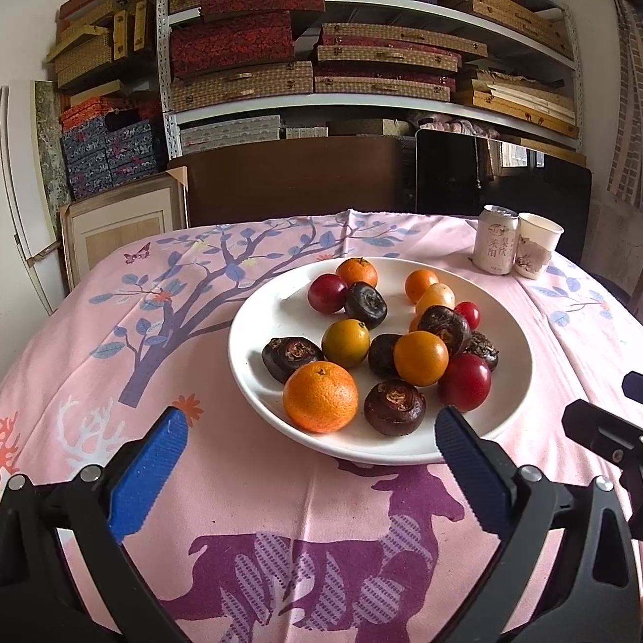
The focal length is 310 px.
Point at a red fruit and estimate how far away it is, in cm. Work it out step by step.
Pixel: (327, 292)
Endpoints: (322, 313), (331, 273)
Size in the image = sqrt((331 - 322)^2 + (313 - 273)^2) = 41 px
Physical size ≈ 4.0 cm
Depth = focal length * physical size / size in the image = 310 * 4.0 / 41 = 30.2 cm
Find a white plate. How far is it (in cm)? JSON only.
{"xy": [509, 395], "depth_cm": 18.4}
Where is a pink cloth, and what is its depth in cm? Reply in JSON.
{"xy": [235, 495], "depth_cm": 16.6}
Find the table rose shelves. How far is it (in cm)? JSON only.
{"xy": [364, 73], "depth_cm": 86.3}
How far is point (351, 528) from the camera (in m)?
0.148
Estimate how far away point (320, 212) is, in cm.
109.6
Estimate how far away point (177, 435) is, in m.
0.101
